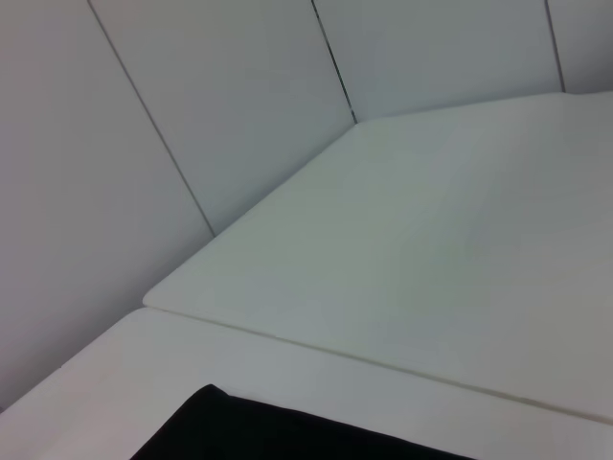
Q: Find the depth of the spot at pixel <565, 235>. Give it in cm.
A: Relative to the camera, the spot at pixel <565, 235> sits at a depth of 58.0 cm.
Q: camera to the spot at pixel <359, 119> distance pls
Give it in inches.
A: In this image, the depth of the spot at pixel <359, 119> is roughly 45.9 in.
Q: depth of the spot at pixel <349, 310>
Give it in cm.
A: The spot at pixel <349, 310> has a depth from the camera of 61.6 cm.
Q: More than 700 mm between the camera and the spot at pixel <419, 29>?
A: yes
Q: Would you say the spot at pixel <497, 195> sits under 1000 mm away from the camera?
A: yes
